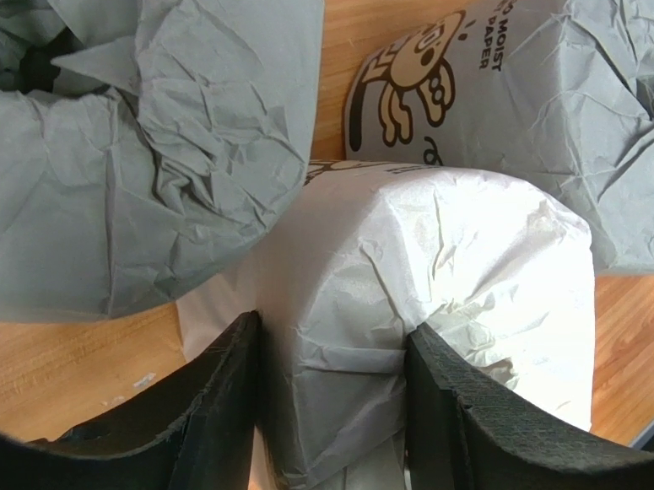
- Would you say pixel (x=88, y=164) or pixel (x=548, y=230) is farther from the camera?
- Comparing pixel (x=88, y=164) with pixel (x=548, y=230), the object at greater depth is pixel (x=548, y=230).
- How far from the camera would you say the white roll near (x=460, y=282) is?
- Measured from the camera, the white roll near (x=460, y=282) is 128 millimetres away.
- hey which is further back, pixel (x=67, y=309) or pixel (x=45, y=432)
- Of pixel (x=67, y=309) and pixel (x=45, y=432), the camera is farther from pixel (x=45, y=432).
- Give the depth of pixel (x=143, y=131) relative to the camera.
- The z-distance from the camera to pixel (x=143, y=131) is 82 millimetres.
- I need to know: is pixel (x=126, y=156) nearer the camera than pixel (x=428, y=301) is? Write 1 for yes and 0 for no.
- 1
